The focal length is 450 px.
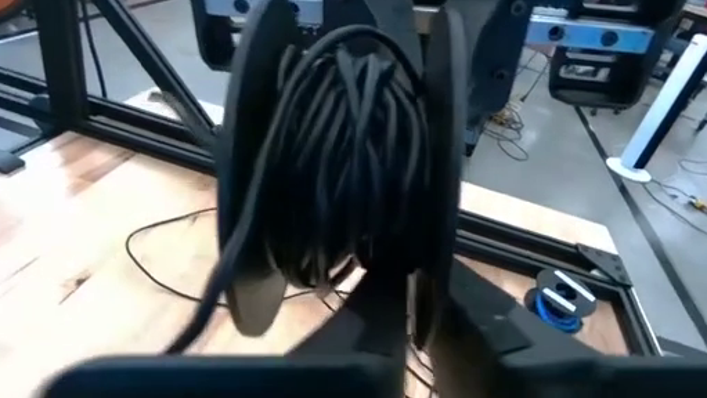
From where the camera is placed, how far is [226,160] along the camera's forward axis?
0.265 ft

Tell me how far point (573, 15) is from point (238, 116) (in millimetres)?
151

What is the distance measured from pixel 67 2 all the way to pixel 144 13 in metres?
3.36

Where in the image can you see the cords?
[343,155]

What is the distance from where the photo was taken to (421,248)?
0.09 meters

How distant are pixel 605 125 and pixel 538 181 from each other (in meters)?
1.49

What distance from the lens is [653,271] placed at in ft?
6.64

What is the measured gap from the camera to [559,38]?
0.17 metres

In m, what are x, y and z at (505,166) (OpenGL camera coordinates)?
(0.914, 0.196, -2.629)

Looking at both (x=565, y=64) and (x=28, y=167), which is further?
(x=28, y=167)

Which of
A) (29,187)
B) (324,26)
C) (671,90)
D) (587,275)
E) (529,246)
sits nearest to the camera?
(324,26)

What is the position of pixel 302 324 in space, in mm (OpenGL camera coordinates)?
(-47, -116, -418)

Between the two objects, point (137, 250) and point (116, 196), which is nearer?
point (137, 250)

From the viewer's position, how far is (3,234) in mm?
431

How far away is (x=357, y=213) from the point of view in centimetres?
8.9

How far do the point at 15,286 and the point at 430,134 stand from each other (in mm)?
433

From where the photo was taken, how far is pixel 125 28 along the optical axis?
0.50 m

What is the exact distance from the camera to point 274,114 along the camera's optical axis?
0.09m
